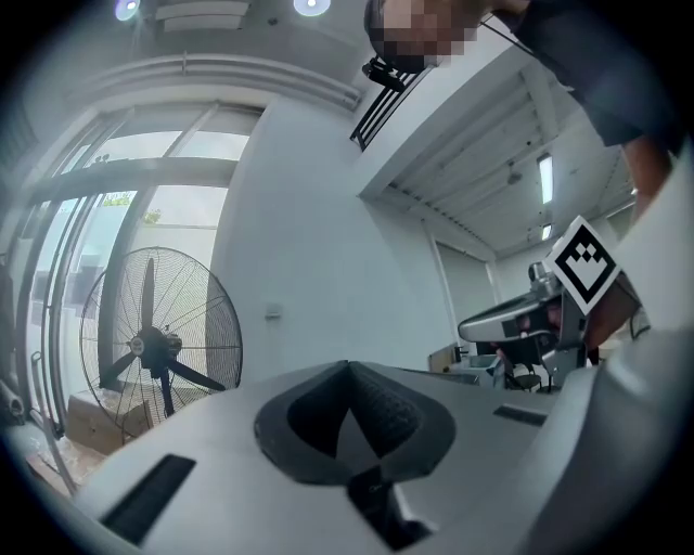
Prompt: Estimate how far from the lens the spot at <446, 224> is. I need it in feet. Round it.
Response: 8

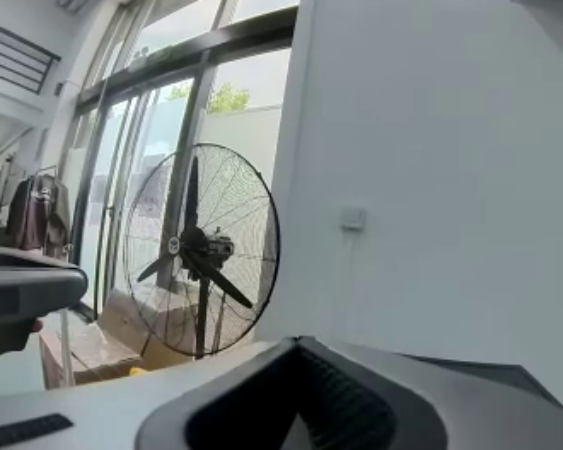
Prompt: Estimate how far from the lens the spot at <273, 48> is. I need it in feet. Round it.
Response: 6

